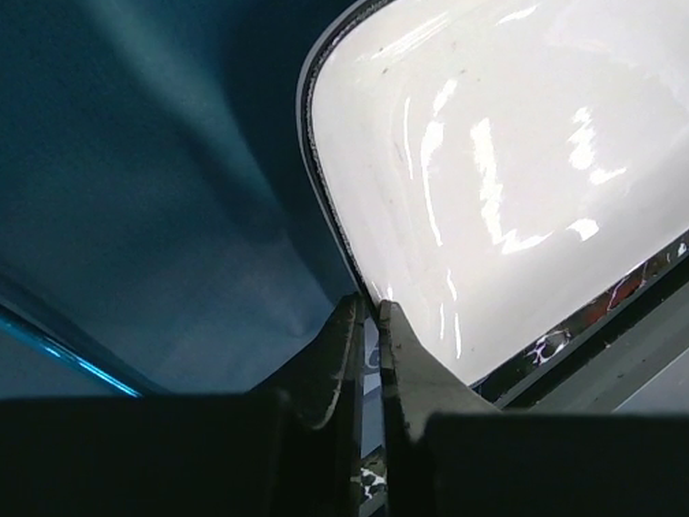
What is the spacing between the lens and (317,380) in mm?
88

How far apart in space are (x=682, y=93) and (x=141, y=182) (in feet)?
0.576

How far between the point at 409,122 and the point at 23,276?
0.097 meters

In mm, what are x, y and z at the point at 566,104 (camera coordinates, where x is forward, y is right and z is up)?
(150, 65, 45)

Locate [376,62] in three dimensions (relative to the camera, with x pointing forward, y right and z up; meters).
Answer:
(0.114, 0.007, 0.042)

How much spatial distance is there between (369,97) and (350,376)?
61mm

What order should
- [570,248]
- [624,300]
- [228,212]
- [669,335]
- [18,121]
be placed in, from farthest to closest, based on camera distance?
[669,335]
[624,300]
[570,248]
[228,212]
[18,121]

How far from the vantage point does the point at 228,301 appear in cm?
16.1

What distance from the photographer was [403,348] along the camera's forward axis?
4.10 inches

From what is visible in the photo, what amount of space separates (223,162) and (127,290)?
0.140 feet

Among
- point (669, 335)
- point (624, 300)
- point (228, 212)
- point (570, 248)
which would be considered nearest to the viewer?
point (228, 212)

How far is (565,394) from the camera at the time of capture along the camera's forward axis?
35.4cm

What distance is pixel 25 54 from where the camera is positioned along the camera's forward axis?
0.329 ft

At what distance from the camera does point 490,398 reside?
0.990 ft

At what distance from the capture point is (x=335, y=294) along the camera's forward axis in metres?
0.182

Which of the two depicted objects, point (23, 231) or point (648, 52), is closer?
point (23, 231)

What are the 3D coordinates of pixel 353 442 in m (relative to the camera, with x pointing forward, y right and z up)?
(0.091, 0.002, -0.031)

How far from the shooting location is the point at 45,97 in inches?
4.18

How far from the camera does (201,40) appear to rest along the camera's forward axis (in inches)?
4.43

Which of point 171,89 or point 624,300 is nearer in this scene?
point 171,89

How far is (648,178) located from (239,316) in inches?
6.09

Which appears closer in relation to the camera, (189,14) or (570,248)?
(189,14)

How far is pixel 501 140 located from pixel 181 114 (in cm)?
8.4
